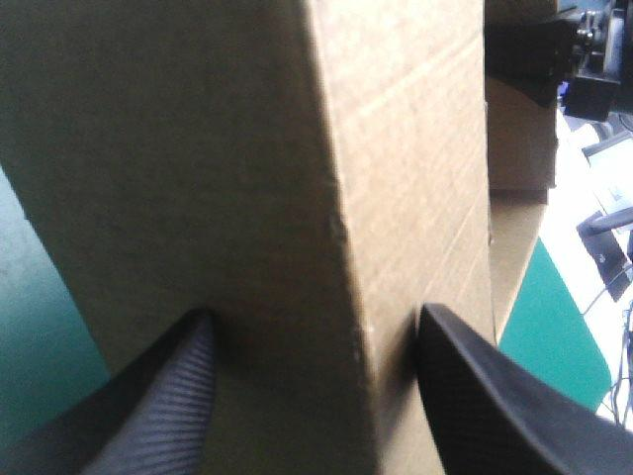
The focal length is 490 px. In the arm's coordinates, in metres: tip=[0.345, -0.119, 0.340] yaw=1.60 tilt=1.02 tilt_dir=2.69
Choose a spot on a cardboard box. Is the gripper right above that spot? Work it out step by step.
Cardboard box: pixel (269, 163)
Spot straight below the gripper: (319, 341)
Gap right in the picture ≈ -0.034 m
Gap up in the picture ≈ 0.021 m
Picture right, in the arm's axes = (cos(yaw), sin(yaw)) = (cos(1.60), sin(1.60)) = (-0.029, 1.000)
Picture up, in the arm's axes = (-sin(yaw), cos(yaw)) = (-1.000, -0.029)
Move = gap right × picture right + gap up × picture up = -0.034 × (-0.029, 1.000) + 0.021 × (-1.000, -0.029) = (-0.020, -0.035) m
New position = tip + move = (0.345, -0.119) + (-0.020, -0.035) = (0.325, -0.154) m
Distance to move = √((-0.020)² + (-0.035)²) = 0.040 m
Lined up (within 0.02 m)? 0.040 ≥ 0.02, so no
